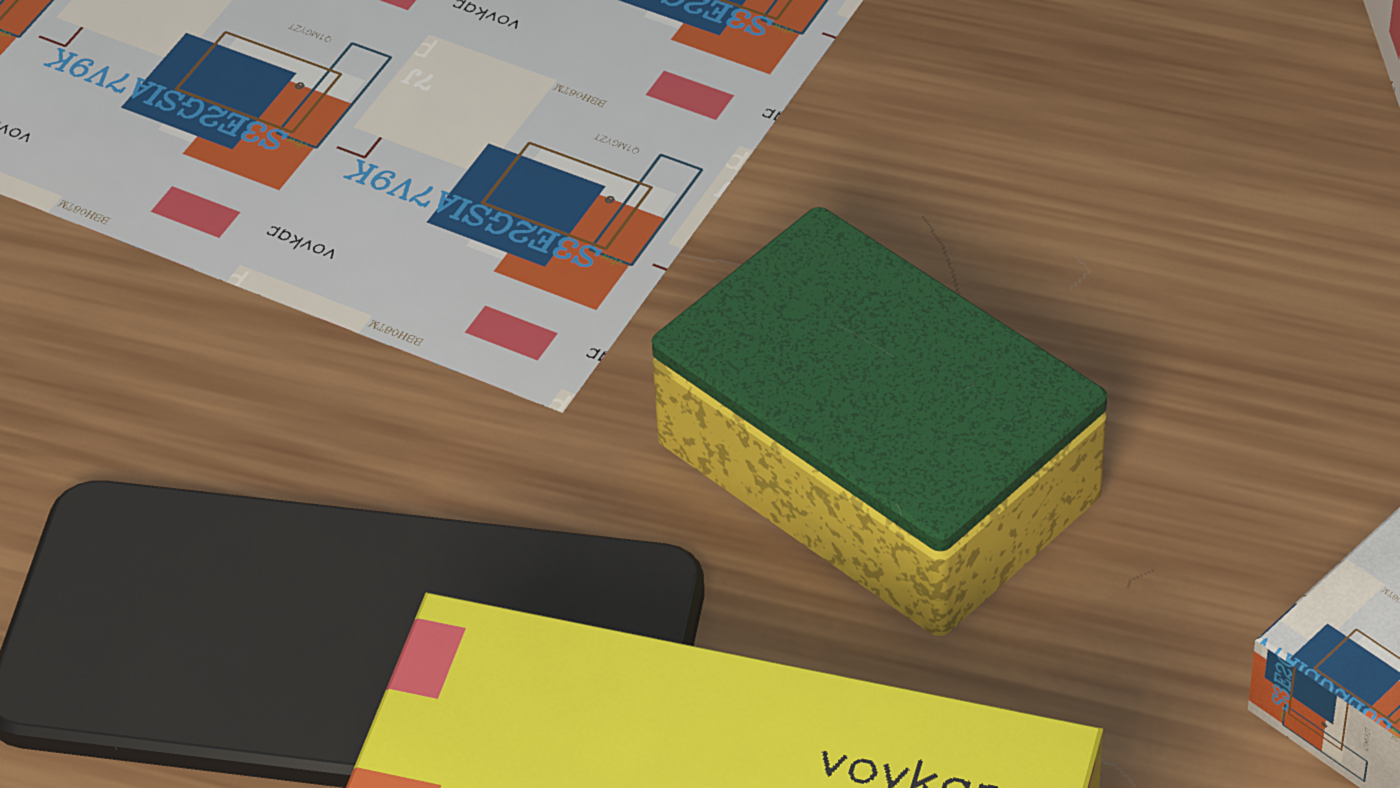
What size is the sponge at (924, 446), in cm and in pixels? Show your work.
Real size ≈ 9.4 cm
Endpoints: (706, 293), (1054, 537)
Size in pixels = sqrt((1054 - 706)^2 + (537 - 293)^2) = 425 px
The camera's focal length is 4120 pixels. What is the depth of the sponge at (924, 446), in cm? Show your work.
Distance from the camera = focal length * real size / size in pixels = 4120 * 9.4 / 425 = 91.1 cm
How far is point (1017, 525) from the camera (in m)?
0.90
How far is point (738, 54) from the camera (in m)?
1.02
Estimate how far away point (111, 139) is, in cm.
100.9
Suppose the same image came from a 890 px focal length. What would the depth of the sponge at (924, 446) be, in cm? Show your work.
Distance from the camera = focal length * real size / size in pixels = 890 * 9.4 / 425 = 19.7 cm
